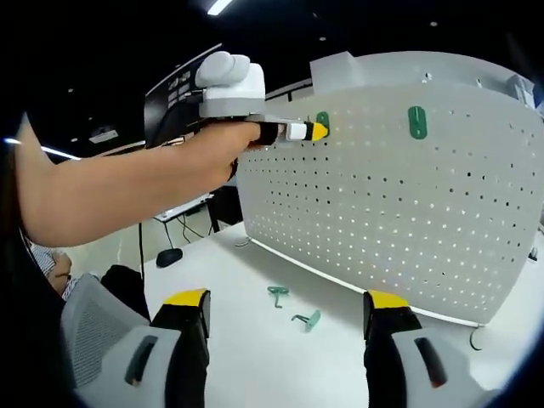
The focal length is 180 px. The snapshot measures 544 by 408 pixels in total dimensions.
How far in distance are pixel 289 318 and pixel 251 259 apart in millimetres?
227

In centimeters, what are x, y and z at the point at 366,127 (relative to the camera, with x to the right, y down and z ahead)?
(12.3, -11.8, 22.4)

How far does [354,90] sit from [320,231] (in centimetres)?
26.7

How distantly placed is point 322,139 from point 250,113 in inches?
6.12

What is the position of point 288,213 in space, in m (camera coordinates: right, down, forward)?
(0.013, 0.012, 0.407)

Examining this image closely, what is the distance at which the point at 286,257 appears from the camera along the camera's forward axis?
46.9cm

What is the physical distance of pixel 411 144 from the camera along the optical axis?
0.601 feet

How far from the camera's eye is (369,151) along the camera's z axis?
23.4 centimetres

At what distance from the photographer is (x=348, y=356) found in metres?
0.188

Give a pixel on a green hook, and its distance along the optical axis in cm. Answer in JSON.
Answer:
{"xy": [416, 121], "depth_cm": 16.6}

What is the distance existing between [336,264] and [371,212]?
14.1 centimetres

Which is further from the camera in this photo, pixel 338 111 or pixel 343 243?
pixel 343 243

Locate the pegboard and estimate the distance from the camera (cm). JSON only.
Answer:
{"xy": [400, 213], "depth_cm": 22.5}

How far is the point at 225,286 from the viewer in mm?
376

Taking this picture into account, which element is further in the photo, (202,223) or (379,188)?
(202,223)

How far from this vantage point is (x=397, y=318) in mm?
64

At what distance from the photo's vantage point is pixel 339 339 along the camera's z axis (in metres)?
0.223

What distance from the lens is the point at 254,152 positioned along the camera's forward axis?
0.430 meters

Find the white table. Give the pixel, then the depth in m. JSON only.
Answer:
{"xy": [255, 339], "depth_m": 0.240}

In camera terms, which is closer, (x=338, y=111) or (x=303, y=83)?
(x=338, y=111)
